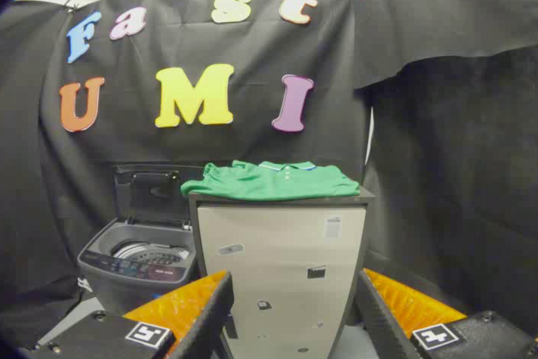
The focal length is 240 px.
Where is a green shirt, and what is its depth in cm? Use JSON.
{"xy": [268, 181], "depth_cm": 54.6}
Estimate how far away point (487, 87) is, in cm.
41.5
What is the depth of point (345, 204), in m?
0.51
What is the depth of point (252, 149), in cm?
105.7
